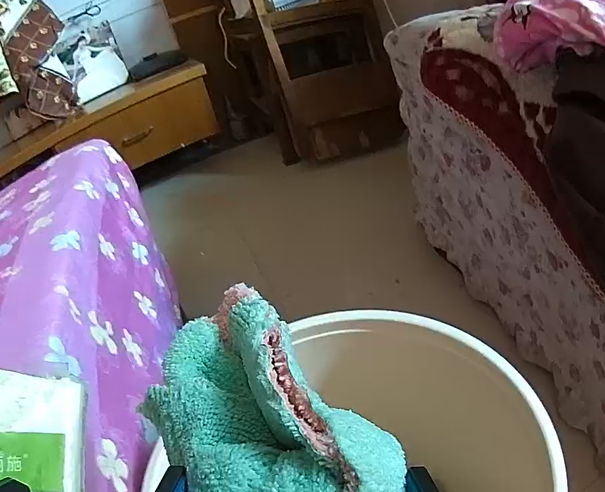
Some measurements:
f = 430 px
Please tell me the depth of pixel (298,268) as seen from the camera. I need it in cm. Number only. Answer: 96.9
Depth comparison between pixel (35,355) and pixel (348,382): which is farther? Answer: pixel (348,382)
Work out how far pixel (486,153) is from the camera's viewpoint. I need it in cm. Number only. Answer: 54.5
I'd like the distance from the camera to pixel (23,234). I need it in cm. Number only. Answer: 42.1
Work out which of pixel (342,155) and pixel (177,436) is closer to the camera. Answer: pixel (177,436)
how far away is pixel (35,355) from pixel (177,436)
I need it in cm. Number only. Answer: 18.8
